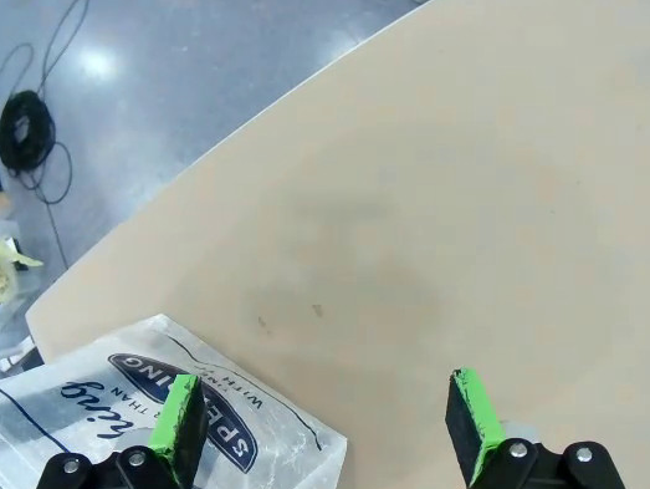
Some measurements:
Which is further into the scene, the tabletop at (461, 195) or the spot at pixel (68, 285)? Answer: spot at pixel (68, 285)
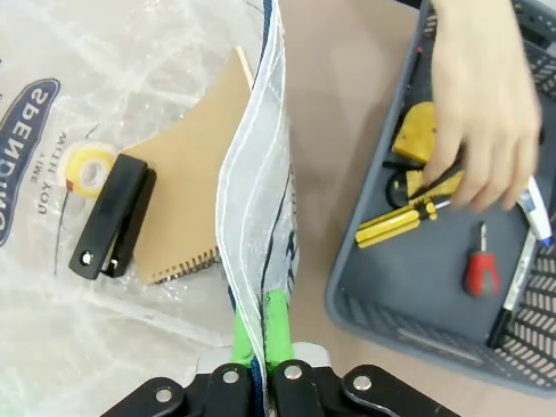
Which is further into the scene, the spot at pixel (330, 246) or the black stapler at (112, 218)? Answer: spot at pixel (330, 246)
